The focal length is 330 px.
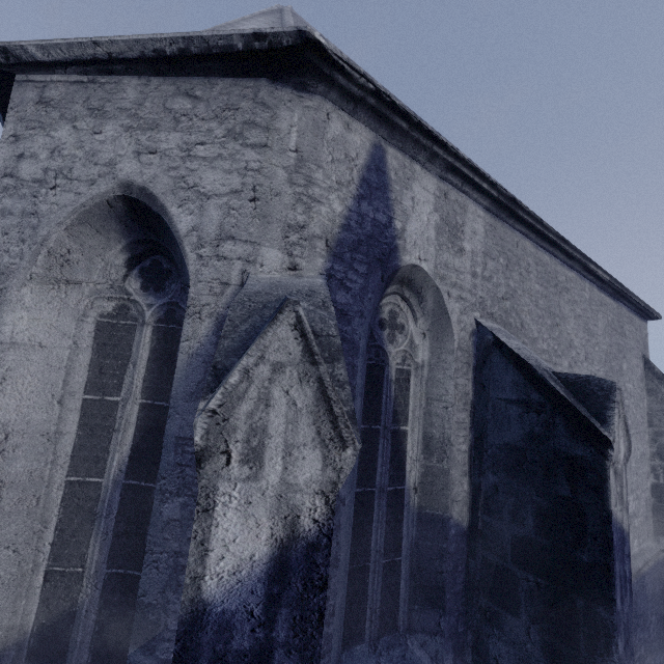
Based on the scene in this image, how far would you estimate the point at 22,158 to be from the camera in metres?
2.72

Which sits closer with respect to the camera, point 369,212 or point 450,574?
point 369,212

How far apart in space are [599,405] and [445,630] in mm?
2583

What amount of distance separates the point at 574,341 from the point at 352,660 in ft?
17.8

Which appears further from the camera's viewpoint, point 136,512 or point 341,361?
point 136,512

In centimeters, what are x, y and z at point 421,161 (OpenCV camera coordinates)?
(95, -180, 351)

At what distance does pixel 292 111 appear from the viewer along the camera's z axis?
2.74 metres

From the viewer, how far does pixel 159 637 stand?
204 cm

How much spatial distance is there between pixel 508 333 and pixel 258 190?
3.28m

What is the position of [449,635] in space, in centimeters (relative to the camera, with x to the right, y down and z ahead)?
(115, 295, 323)

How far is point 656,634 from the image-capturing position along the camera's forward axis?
21.5 feet

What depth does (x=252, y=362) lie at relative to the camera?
4.07 ft

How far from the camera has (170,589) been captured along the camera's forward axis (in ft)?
6.84

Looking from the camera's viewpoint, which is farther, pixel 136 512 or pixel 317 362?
pixel 136 512

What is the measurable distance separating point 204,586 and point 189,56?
353 centimetres

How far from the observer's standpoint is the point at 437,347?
12.0 ft

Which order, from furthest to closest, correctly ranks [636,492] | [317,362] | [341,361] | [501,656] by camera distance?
[636,492] > [501,656] > [341,361] > [317,362]

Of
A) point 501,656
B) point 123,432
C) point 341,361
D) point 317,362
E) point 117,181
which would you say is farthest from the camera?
point 501,656

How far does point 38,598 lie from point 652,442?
10771mm

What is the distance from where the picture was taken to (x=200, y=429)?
1.17 meters

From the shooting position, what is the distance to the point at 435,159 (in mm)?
3525

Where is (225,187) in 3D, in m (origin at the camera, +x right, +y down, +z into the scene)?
(-0.82, -1.12, 2.56)

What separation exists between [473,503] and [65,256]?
451 cm
